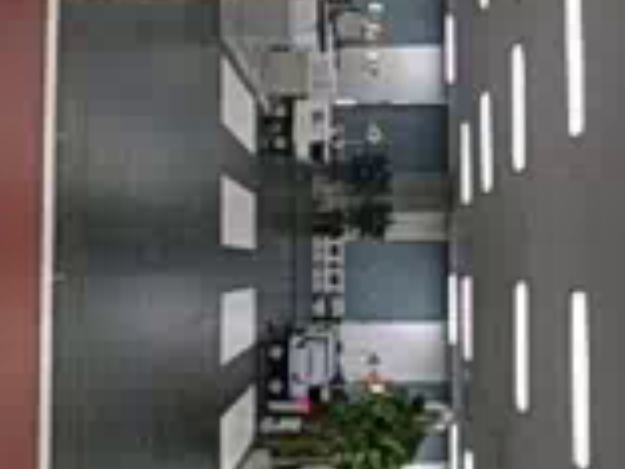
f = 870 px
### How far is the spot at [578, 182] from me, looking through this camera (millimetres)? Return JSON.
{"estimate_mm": 6459}

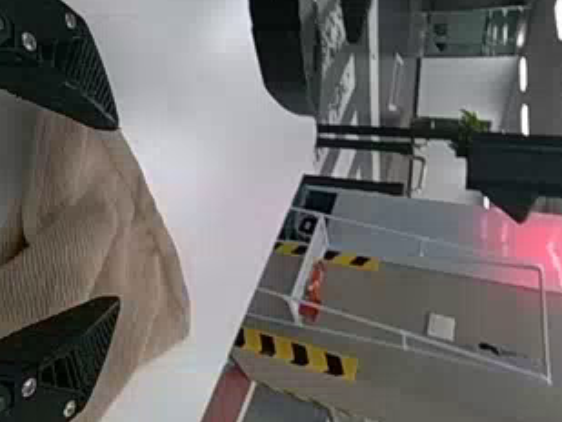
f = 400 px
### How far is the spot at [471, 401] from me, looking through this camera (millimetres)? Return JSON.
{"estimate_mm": 1805}

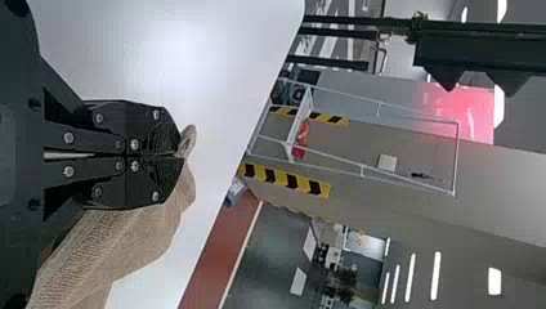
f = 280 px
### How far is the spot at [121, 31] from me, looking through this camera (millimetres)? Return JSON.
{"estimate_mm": 298}

